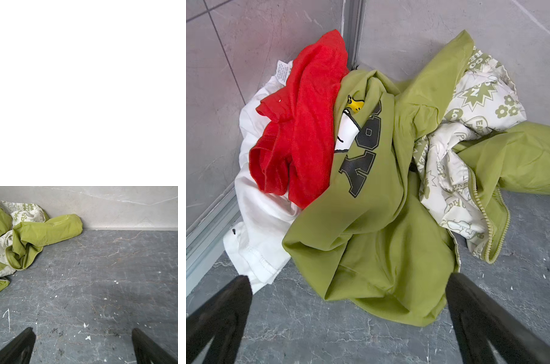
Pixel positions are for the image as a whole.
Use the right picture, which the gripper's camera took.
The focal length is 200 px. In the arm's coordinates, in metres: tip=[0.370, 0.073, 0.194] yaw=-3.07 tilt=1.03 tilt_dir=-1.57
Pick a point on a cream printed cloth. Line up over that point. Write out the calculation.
Cream printed cloth: pixel (478, 103)
Going straight down, the gripper lands at: (333, 301)
Gap right in the picture ≈ 0.203 m
Gap up in the picture ≈ 0.232 m
Picture right, in the arm's axes = (cos(yaw), sin(yaw)) = (cos(-3.07), sin(-3.07)) = (-0.997, -0.072)
Picture up, in the arm's axes = (-sin(yaw), cos(yaw)) = (0.072, -0.997)
Move = gap right · picture right + gap up · picture up = 0.203 · (-0.997, -0.072) + 0.232 · (0.072, -0.997) = (-0.186, -0.246) m
Target = tip + move = (0.370, 0.073) + (-0.186, -0.246) = (0.184, -0.173) m
Distance to move = √((-0.186)² + (-0.246)²) = 0.308 m
Lined up before moving (within 0.02 m)? 0.308 ≥ 0.02, so no
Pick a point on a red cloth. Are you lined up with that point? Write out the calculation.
Red cloth: pixel (301, 136)
Going straight down, the gripper lands at: (333, 301)
Gap right in the picture ≈ -0.043 m
Gap up in the picture ≈ 0.144 m
Picture right, in the arm's axes = (cos(yaw), sin(yaw)) = (cos(-3.07), sin(-3.07)) = (-0.997, -0.072)
Picture up, in the arm's axes = (-sin(yaw), cos(yaw)) = (0.072, -0.997)
Move = gap right · picture right + gap up · picture up = -0.043 · (-0.997, -0.072) + 0.144 · (0.072, -0.997) = (0.053, -0.140) m
Target = tip + move = (0.370, 0.073) + (0.053, -0.140) = (0.423, -0.067) m
Distance to move = √(0.053² + (-0.140)²) = 0.150 m
Lined up (within 0.02 m)? 0.150 ≥ 0.02, so no
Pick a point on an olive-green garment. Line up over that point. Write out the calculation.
Olive-green garment: pixel (374, 214)
Going straight down, the gripper lands at: (333, 301)
Gap right in the picture ≈ 0.039 m
Gap up in the picture ≈ 0.073 m
Picture right, in the arm's axes = (cos(yaw), sin(yaw)) = (cos(-3.07), sin(-3.07)) = (-0.997, -0.072)
Picture up, in the arm's axes = (-sin(yaw), cos(yaw)) = (0.072, -0.997)
Move = gap right · picture right + gap up · picture up = 0.039 · (-0.997, -0.072) + 0.073 · (0.072, -0.997) = (-0.034, -0.076) m
Target = tip + move = (0.370, 0.073) + (-0.034, -0.076) = (0.336, -0.003) m
Distance to move = √((-0.034)² + (-0.076)²) = 0.083 m
Lined up before moving (within 0.02 m)? 0.083 ≥ 0.02, so no
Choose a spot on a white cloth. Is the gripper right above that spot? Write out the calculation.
White cloth: pixel (261, 221)
Going straight down, the gripper lands at: (333, 301)
Gap right in the picture ≈ -0.088 m
Gap up in the picture ≈ 0.077 m
Picture right, in the arm's axes = (cos(yaw), sin(yaw)) = (cos(-3.07), sin(-3.07)) = (-0.997, -0.072)
Picture up, in the arm's axes = (-sin(yaw), cos(yaw)) = (0.072, -0.997)
Move = gap right · picture right + gap up · picture up = -0.088 · (-0.997, -0.072) + 0.077 · (0.072, -0.997) = (0.093, -0.070) m
Target = tip + move = (0.370, 0.073) + (0.093, -0.070) = (0.463, 0.003) m
Distance to move = √(0.093² + (-0.070)²) = 0.116 m
Lined up (within 0.02 m)? 0.116 ≥ 0.02, so no
